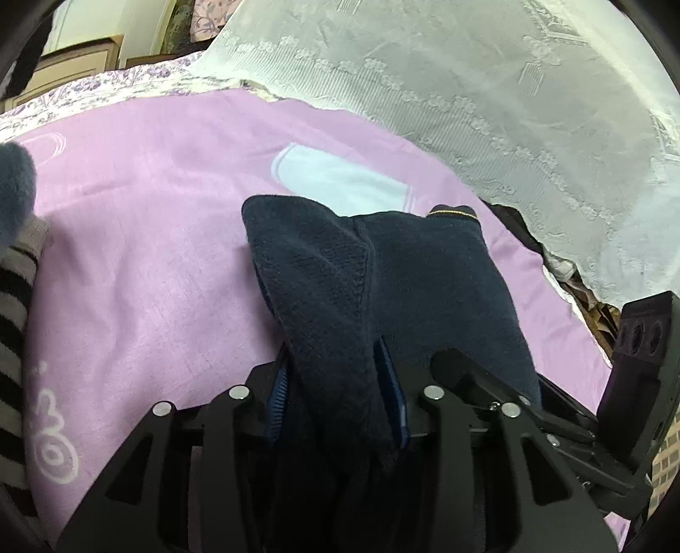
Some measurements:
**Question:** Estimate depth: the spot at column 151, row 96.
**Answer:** I'd estimate 9.8 inches.

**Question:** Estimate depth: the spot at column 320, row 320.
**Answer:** I'd estimate 3.6 inches.

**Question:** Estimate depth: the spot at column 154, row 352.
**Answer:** I'd estimate 3.7 inches.

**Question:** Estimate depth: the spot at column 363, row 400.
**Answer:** I'd estimate 3.1 inches.

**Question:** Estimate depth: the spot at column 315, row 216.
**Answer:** I'd estimate 5.0 inches.

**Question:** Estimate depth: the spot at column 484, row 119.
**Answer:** I'd estimate 16.5 inches.

